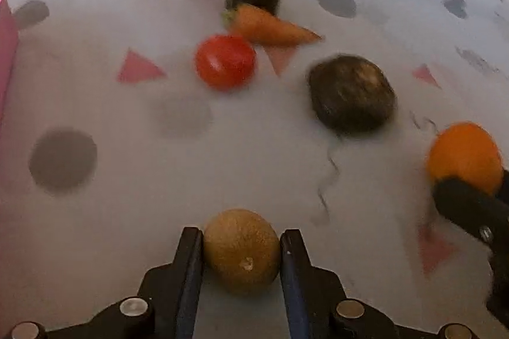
Between the brown kiwi @ (240, 244) and the orange @ (462, 151), the nearer to the camera turns out to be the brown kiwi.
The brown kiwi @ (240, 244) measures 2.3 centimetres across.
The distance between the lens and the dark round fruit @ (351, 96) is 16.4 centimetres.
